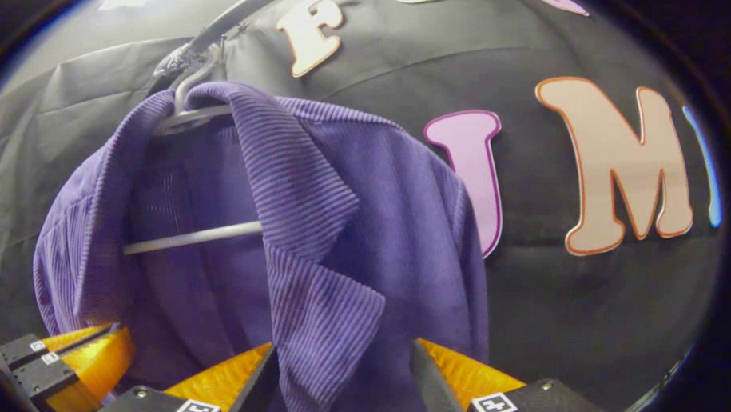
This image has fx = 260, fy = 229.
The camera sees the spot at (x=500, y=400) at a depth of 5.7 cm.
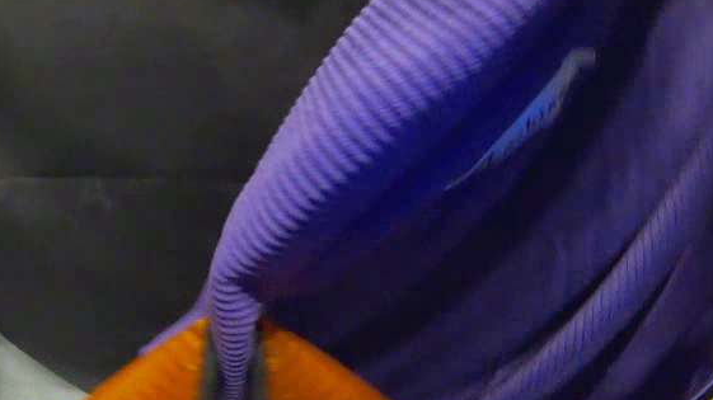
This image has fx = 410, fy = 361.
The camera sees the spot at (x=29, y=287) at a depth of 44.6 cm.
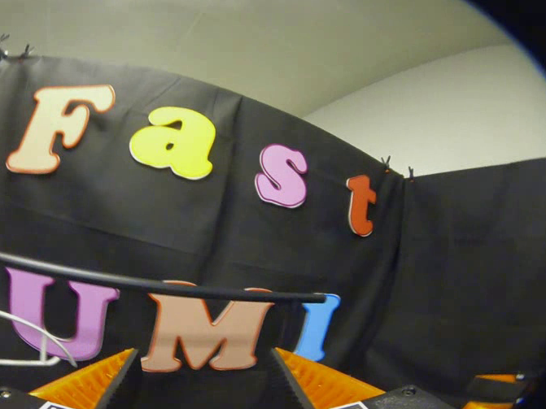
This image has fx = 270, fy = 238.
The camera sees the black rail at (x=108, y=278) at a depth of 20.8 cm.
